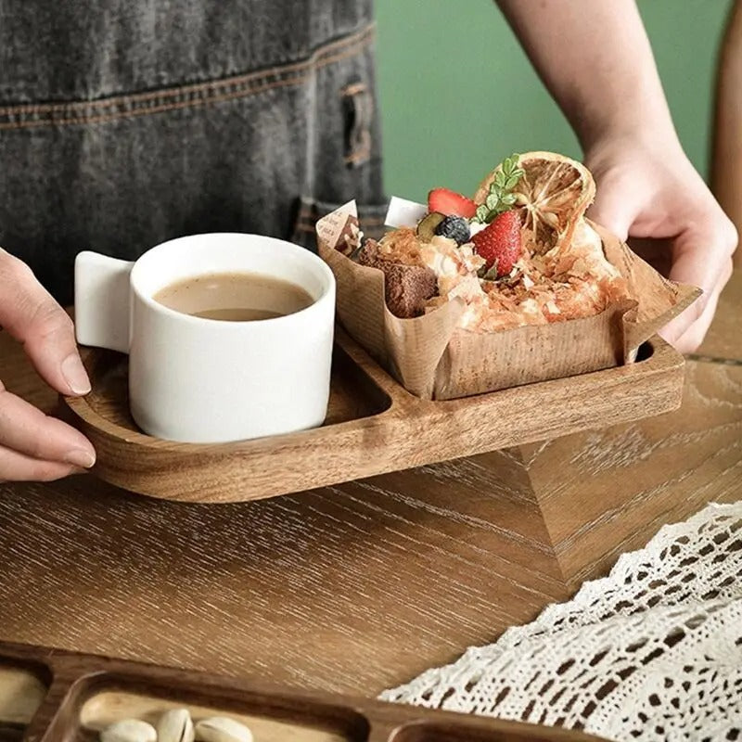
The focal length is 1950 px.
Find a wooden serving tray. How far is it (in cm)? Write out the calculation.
Pixel: (360, 427)
Endpoints: (100, 454), (680, 394)
Size in the image = √((680 - 100)² + (454 - 394)²) = 583 px
Physical size ≈ 22.4 cm
Distance from the camera = focal length × physical size / size in the image = 1950 × 22.4 / 583 = 74.9 cm
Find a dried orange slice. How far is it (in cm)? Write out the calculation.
Pixel: (548, 197)
Endpoints: (518, 158), (574, 229)
Size in the image = √((574 - 518)² + (229 - 158)²) = 90 px
Physical size ≈ 3.9 cm
Distance from the camera = focal length × physical size / size in the image = 1950 × 3.9 / 90 = 84.5 cm
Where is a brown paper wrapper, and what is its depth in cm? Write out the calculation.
Pixel: (500, 351)
Endpoints: (339, 315), (695, 299)
Size in the image = √((695 - 339)² + (315 - 299)²) = 356 px
Physical size ≈ 14.1 cm
Distance from the camera = focal length × physical size / size in the image = 1950 × 14.1 / 356 = 77.2 cm
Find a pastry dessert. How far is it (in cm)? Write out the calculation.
Pixel: (504, 250)
Endpoints: (363, 263), (596, 236)
Size in the image = √((596 - 363)² + (263 - 236)²) = 235 px
Physical size ≈ 9.6 cm
Distance from the camera = focal length × physical size / size in the image = 1950 × 9.6 / 235 = 79.7 cm
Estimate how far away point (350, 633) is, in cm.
72.7
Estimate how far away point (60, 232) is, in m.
0.974
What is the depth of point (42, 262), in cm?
97.8
